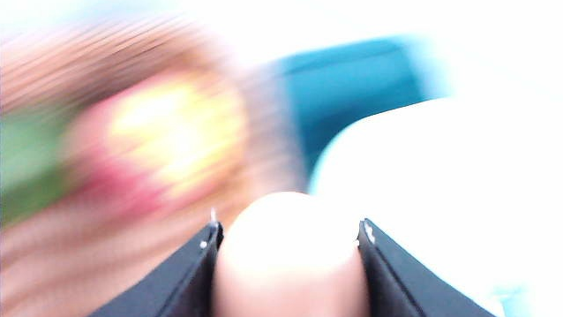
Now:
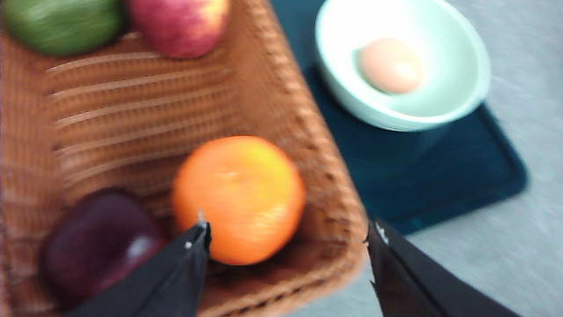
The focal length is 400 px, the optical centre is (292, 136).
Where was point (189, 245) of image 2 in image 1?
on the gripper
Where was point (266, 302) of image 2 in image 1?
out of view
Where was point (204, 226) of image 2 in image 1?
on the gripper
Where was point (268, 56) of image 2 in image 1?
hidden
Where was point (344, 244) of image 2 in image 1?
out of view
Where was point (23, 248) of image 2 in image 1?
out of view
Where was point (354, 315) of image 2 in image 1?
out of view
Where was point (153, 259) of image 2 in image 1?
on the gripper
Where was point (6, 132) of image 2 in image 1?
out of view
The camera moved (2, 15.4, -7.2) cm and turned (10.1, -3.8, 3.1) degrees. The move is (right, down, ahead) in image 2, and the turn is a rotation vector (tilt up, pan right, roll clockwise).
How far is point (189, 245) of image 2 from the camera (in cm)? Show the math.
In image 1: it moves with the camera, so can't triangulate
Depth by eye ≈ 10.9 cm
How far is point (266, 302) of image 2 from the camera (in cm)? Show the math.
In image 1: out of view, so can't triangulate
Depth by eye ≈ 20.9 cm
